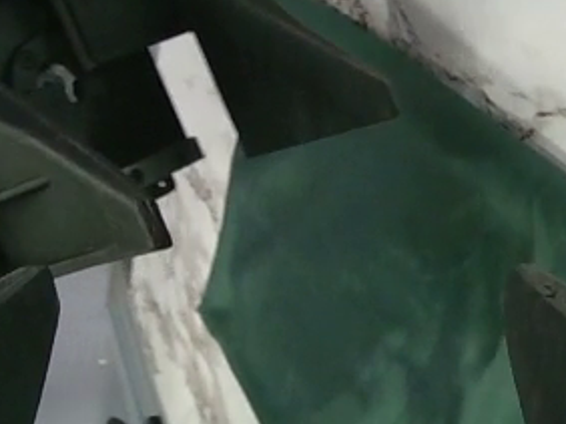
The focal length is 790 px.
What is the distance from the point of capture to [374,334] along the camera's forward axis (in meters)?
0.336

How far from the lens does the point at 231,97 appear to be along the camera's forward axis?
281 millimetres

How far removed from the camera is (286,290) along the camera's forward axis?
1.374 ft

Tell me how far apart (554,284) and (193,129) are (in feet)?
1.464

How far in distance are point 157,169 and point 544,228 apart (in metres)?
0.132

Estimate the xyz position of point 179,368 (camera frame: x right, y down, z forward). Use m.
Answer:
(-0.081, 0.122, 0.626)

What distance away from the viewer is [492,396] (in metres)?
0.266

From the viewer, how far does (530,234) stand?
0.807ft

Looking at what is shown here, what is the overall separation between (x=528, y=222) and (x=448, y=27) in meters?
0.080

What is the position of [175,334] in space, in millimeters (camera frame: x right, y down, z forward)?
(-84, 96, 628)

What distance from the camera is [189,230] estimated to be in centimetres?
58.1

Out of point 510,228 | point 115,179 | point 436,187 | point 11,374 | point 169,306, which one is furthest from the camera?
point 169,306

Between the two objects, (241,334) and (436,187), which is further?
(241,334)

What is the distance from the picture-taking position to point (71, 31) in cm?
26.5

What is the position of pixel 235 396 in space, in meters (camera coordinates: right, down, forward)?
(-0.030, 0.117, 0.508)

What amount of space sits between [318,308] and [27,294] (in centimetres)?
25.7

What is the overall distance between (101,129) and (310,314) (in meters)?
0.161

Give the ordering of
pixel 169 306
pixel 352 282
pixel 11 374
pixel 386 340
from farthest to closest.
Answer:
pixel 169 306 → pixel 352 282 → pixel 386 340 → pixel 11 374

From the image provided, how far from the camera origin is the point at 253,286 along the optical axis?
0.462 meters

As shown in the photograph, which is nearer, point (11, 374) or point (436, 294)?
point (11, 374)

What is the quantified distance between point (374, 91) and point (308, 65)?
0.086 ft

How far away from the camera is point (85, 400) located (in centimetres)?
93.5

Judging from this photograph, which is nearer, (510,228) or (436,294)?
(510,228)
